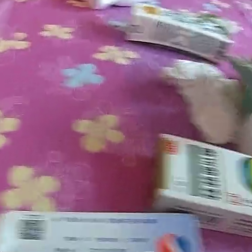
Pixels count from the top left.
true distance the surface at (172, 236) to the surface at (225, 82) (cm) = 16
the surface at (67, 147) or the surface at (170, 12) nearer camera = surface at (67, 147)
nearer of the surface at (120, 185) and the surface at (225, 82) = surface at (120, 185)
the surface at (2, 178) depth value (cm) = 18
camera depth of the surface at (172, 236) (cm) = 15
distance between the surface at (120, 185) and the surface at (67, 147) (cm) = 5
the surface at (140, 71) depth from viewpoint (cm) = 29
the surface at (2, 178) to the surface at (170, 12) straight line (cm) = 27
